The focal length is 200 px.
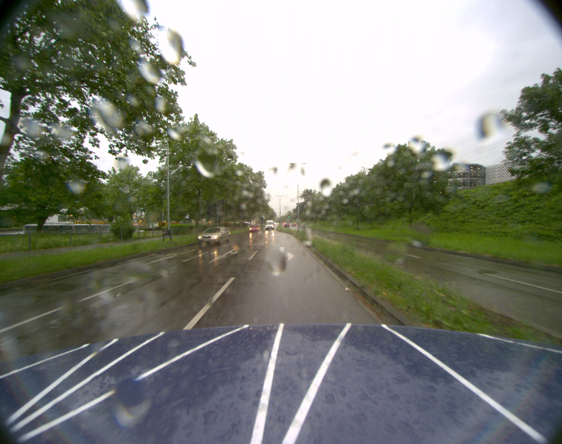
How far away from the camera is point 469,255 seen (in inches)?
410

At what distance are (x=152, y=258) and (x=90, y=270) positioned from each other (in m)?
3.82

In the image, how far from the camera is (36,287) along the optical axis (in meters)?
5.94

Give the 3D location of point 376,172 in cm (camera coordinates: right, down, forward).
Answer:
(1015, -523, 2118)

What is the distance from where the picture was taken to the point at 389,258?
9762mm

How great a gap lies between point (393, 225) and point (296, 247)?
22717mm

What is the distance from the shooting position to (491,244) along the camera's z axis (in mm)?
12487

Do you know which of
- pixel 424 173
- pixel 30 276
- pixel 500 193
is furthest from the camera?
pixel 500 193

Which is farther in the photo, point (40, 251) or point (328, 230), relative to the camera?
point (328, 230)

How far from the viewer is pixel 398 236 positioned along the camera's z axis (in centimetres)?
2101

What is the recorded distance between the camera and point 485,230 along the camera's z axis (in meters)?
16.2

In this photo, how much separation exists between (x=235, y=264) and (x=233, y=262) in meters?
0.50

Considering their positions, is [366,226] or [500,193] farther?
[366,226]

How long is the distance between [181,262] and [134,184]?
38653 mm

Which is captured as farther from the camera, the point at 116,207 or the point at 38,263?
the point at 116,207

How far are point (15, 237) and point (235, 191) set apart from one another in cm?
1729

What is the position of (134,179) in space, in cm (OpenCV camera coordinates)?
(-2814, -816, 3847)

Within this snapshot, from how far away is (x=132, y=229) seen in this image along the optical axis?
885 inches

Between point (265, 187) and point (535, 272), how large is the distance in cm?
4282

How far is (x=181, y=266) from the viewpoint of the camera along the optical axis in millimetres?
8307

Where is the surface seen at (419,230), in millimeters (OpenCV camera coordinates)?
(16490, 1014, 23590)

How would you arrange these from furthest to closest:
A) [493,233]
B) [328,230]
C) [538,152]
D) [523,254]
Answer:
1. [328,230]
2. [493,233]
3. [523,254]
4. [538,152]

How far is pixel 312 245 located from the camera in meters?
11.3
